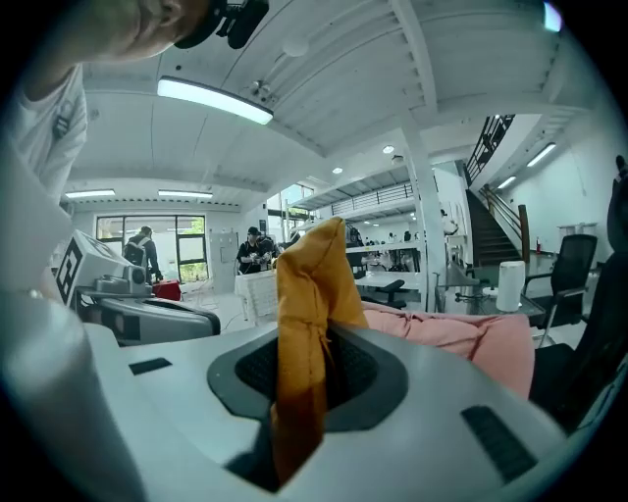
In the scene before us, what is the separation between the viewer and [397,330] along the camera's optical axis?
363 millimetres

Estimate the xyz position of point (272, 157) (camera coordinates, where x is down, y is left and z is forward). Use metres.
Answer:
(-1.799, 0.823, 2.566)

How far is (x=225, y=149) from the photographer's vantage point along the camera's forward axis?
6.662 feet

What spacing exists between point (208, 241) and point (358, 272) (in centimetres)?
481.7

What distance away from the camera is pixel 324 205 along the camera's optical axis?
2.695 meters

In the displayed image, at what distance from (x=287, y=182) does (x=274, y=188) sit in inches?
18.69

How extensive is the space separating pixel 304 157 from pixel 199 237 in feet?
14.069

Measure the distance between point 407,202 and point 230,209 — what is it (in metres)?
5.359

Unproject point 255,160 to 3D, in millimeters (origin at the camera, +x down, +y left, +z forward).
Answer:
(-1772, 1168, 2573)

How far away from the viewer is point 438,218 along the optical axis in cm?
144.4

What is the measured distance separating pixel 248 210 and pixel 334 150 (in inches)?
140.92

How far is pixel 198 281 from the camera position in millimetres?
4004

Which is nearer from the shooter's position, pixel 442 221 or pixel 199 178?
pixel 442 221

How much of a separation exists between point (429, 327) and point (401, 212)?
5.985 feet

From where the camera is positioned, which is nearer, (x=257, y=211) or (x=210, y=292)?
(x=210, y=292)

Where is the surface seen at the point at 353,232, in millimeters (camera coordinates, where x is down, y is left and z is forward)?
(-429, -1022, 3768)

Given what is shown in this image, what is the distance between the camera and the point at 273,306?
205.8 centimetres

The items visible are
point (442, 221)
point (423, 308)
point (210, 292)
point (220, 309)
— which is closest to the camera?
point (423, 308)

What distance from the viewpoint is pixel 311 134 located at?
2087 millimetres

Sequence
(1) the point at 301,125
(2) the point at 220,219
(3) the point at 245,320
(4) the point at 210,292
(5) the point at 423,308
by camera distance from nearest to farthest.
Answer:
1. (5) the point at 423,308
2. (1) the point at 301,125
3. (3) the point at 245,320
4. (4) the point at 210,292
5. (2) the point at 220,219

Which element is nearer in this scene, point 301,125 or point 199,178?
point 301,125

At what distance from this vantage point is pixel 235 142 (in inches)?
77.09

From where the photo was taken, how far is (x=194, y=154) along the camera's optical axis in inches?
74.91
